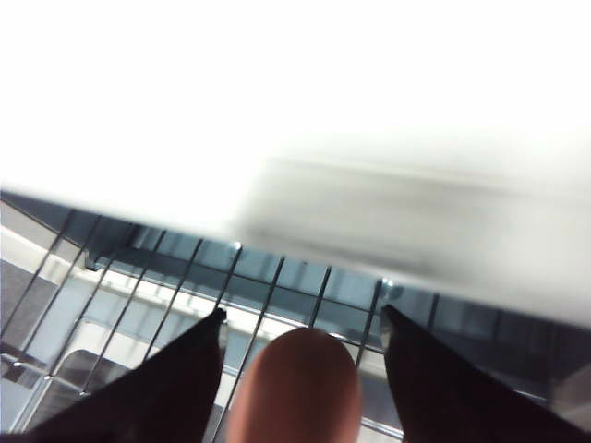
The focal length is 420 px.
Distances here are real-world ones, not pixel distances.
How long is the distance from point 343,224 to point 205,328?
0.217 feet

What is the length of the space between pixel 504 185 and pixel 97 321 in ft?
0.858

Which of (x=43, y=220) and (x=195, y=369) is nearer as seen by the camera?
(x=195, y=369)

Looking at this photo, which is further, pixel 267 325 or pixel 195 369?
pixel 267 325

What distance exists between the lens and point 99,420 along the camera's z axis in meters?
0.069

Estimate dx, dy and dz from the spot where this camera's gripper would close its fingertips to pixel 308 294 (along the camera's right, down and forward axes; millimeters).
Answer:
(2, 12, 108)

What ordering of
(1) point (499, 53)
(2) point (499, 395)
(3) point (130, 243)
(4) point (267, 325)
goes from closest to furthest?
(1) point (499, 53)
(2) point (499, 395)
(4) point (267, 325)
(3) point (130, 243)

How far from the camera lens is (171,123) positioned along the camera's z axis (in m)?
0.066

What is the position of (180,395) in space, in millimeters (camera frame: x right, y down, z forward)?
(-25, 37, 87)

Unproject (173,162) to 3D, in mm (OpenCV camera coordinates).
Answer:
(-20, -9, 64)

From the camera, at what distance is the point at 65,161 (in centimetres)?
7.0

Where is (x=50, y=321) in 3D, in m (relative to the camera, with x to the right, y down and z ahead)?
(-0.159, 0.064, 0.264)

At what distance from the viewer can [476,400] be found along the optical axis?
74 millimetres

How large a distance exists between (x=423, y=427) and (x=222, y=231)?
0.065 metres

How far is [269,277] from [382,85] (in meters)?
0.200

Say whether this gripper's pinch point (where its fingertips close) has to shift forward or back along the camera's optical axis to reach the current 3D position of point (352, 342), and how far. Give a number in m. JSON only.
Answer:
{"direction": "forward", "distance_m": 0.079}

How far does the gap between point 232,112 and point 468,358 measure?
186 mm

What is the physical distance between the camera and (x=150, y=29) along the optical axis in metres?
0.073

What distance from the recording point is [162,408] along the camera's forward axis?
3.10 inches

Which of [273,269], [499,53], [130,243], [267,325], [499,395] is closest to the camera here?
[499,53]

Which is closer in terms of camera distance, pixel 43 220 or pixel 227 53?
pixel 227 53

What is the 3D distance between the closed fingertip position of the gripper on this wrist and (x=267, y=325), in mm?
101

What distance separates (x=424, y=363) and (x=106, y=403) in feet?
0.202

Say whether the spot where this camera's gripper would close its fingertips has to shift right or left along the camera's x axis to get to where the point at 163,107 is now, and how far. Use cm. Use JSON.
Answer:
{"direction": "left", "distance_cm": 2.4}

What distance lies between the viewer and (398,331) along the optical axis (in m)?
0.103

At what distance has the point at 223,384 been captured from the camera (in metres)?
0.217

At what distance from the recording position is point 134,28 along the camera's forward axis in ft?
0.245
